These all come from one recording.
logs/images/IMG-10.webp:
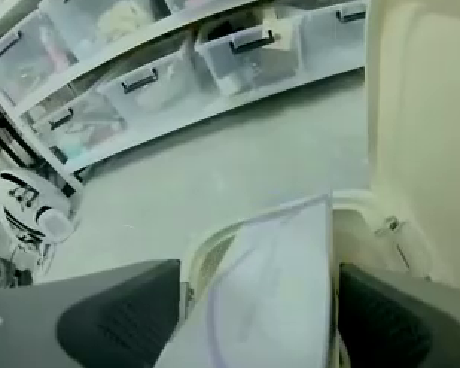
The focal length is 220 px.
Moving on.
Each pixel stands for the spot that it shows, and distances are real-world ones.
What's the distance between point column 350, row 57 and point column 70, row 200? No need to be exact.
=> 1766 millimeters.
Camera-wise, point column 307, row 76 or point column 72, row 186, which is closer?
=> Point column 307, row 76.
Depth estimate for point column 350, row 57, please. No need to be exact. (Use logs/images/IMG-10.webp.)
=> 842 millimeters.
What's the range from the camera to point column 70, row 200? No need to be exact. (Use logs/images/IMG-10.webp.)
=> 1289 millimeters.
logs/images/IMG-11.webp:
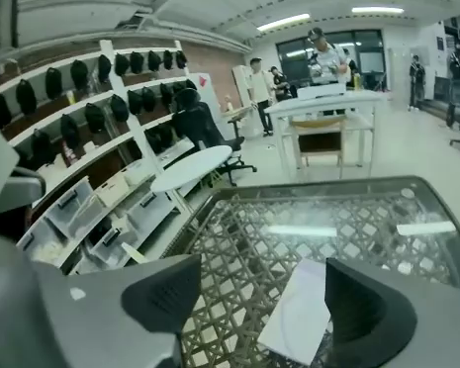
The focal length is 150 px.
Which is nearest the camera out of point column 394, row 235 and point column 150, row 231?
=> Point column 394, row 235.
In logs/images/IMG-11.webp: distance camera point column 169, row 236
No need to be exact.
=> 1475 millimeters.
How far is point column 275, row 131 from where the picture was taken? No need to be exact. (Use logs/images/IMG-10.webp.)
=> 1009 millimeters.
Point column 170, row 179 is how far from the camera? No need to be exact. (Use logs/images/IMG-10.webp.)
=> 1072 millimeters.
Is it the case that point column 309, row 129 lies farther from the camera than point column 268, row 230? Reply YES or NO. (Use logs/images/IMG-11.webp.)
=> YES.
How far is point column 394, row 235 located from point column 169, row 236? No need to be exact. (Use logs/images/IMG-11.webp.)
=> 1663 millimeters.
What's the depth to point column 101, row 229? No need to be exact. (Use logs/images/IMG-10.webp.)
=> 1036 millimeters.
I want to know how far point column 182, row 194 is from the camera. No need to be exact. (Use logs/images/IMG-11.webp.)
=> 1799 millimeters.
